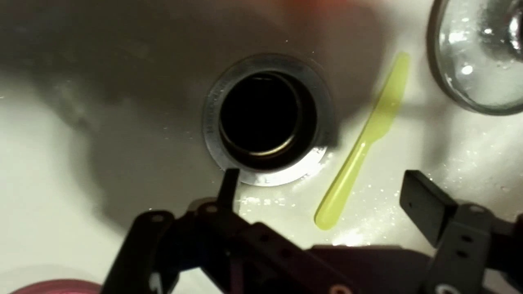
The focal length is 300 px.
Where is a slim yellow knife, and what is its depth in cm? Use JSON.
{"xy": [376, 128], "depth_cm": 27.2}
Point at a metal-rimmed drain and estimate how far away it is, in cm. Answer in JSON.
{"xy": [269, 111], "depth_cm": 25.4}
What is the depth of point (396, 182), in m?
0.29
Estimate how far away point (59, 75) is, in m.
0.20
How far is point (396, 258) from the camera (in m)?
0.09
